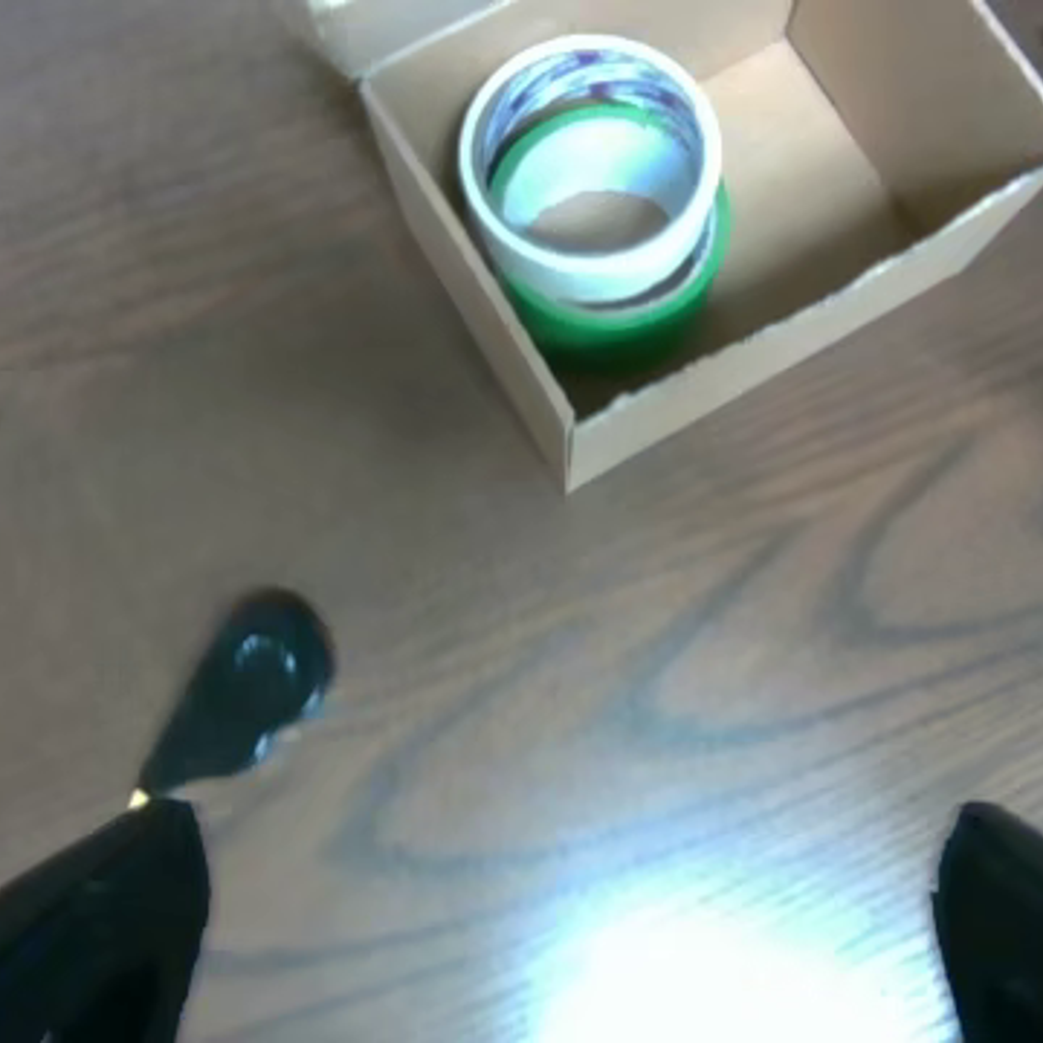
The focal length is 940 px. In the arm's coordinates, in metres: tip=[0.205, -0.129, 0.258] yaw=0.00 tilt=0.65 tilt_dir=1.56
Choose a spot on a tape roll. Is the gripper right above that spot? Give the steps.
Tape roll: pixel (577, 70)
Going straight down, the gripper lands at: (548, 750)
Gap right in the image ≈ 0.007 m
Gap up in the image ≈ 0.235 m
Image right, in the arm's axes = (cos(yaw), sin(yaw)) = (cos(0.00), sin(0.00)) = (1.000, 0.000)
Image up, in the arm's axes = (-sin(yaw), cos(yaw)) = (0.000, 1.000)
Move = gap right × image right + gap up × image up = 0.007 × (1.000, 0.000) + 0.235 × (0.000, 1.000) = (0.007, 0.235) m
Goal = tip + move = (0.205, -0.129) + (0.007, 0.235) = (0.212, 0.106) m
Distance to move = √(0.007² + 0.235²) = 0.235 m
Lined up (within 0.02 m)? 0.235 ≥ 0.02, so no
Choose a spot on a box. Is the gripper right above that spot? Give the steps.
Box: pixel (899, 134)
Going straight down, the gripper lands at: (548, 750)
Gap right in the image ≈ 0.136 m
Gap up in the image ≈ 0.242 m
Image right, in the arm's axes = (cos(yaw), sin(yaw)) = (cos(0.00), sin(0.00)) = (1.000, 0.000)
Image up, in the arm's axes = (-sin(yaw), cos(yaw)) = (0.000, 1.000)
Move = gap right × image right + gap up × image up = 0.136 × (1.000, 0.000) + 0.242 × (0.000, 1.000) = (0.136, 0.242) m
Goal = tip + move = (0.205, -0.129) + (0.136, 0.242) = (0.341, 0.113) m
Distance to move = √(0.136² + 0.242²) = 0.278 m
Lined up (within 0.02 m)? 0.278 ≥ 0.02, so no
